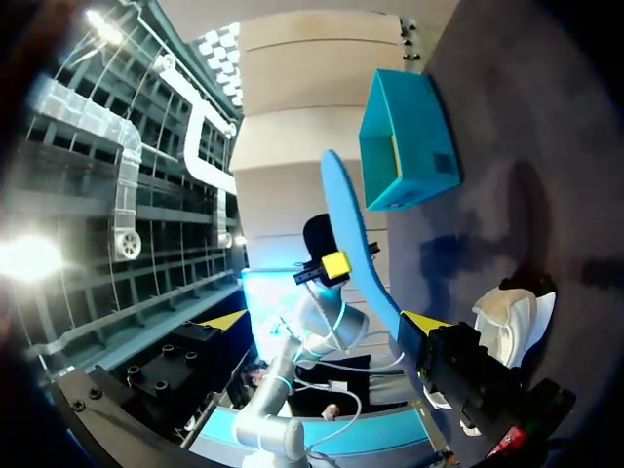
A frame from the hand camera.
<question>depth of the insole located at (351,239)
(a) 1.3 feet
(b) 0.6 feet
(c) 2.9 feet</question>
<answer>(b) 0.6 feet</answer>
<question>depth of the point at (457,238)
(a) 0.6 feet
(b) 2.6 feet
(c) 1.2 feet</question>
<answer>(c) 1.2 feet</answer>
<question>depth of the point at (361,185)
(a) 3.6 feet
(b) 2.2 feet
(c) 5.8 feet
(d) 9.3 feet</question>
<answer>(c) 5.8 feet</answer>
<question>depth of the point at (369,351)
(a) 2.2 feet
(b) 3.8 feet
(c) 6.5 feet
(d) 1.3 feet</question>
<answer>(c) 6.5 feet</answer>
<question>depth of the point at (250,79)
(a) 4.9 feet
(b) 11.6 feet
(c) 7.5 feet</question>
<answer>(a) 4.9 feet</answer>
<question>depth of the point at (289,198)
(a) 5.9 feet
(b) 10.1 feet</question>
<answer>(a) 5.9 feet</answer>
